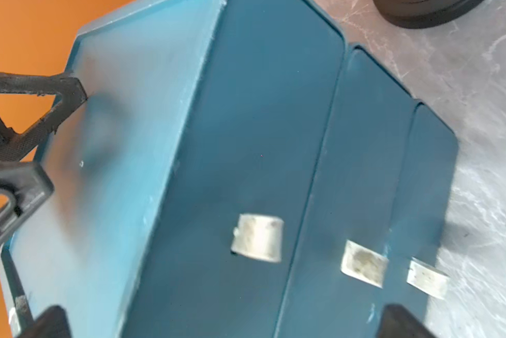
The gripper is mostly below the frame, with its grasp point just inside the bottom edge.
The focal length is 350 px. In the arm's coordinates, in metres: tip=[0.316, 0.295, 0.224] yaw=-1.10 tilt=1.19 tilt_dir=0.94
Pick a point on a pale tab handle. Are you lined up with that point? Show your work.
Pale tab handle: at (255, 236)
Spot straight below the gripper: (480, 333)
Gap right in the image ≈ -0.008 m
Gap up in the image ≈ 0.026 m
Image right, in the arm's axes = (cos(yaw), sin(yaw)) = (cos(-1.10), sin(-1.10)) = (0.454, -0.891)
Image up, in the arm's axes = (-sin(yaw), cos(yaw)) = (0.891, 0.454)
Move = gap right * image right + gap up * image up = -0.008 * (0.454, -0.891) + 0.026 * (0.891, 0.454) = (0.020, 0.019) m
Target = tip + move = (0.316, 0.295) + (0.020, 0.019) = (0.336, 0.314) m
Length of the move = sqrt(0.020^2 + 0.019^2) = 0.028 m
Lined up (within 0.02 m)? 0.028 >= 0.02, so no
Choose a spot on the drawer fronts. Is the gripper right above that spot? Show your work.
Drawer fronts: at (250, 144)
Spot straight below the gripper: (480, 333)
Gap right in the image ≈ -0.003 m
Gap up in the image ≈ 0.056 m
Image right, in the arm's axes = (cos(yaw), sin(yaw)) = (cos(-1.10), sin(-1.10)) = (0.454, -0.891)
Image up, in the arm's axes = (-sin(yaw), cos(yaw)) = (0.891, 0.454)
Move = gap right * image right + gap up * image up = -0.003 * (0.454, -0.891) + 0.056 * (0.891, 0.454) = (0.049, 0.028) m
Target = tip + move = (0.316, 0.295) + (0.049, 0.028) = (0.365, 0.323) m
Length of the move = sqrt(0.049^2 + 0.028^2) = 0.056 m
Lined up (within 0.02 m)? 0.056 >= 0.02, so no
